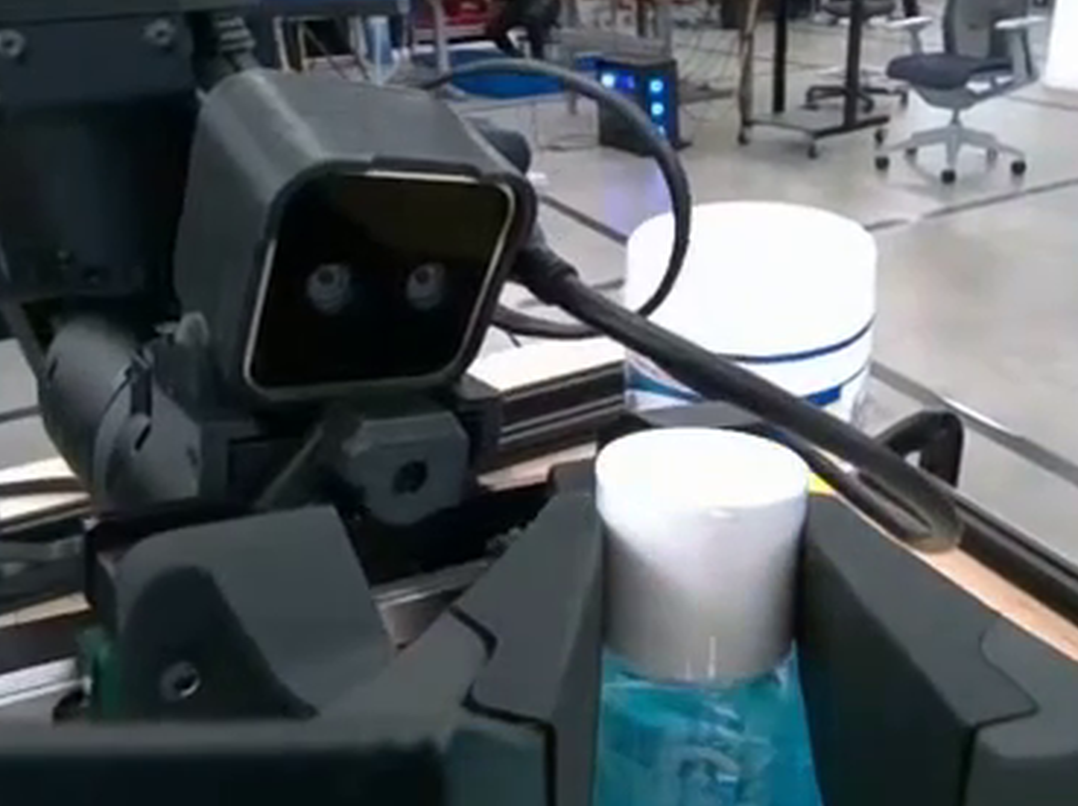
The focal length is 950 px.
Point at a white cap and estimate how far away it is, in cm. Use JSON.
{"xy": [699, 486], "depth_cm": 9.6}
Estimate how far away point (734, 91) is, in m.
5.755
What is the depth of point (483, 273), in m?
0.175
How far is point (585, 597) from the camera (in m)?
0.080
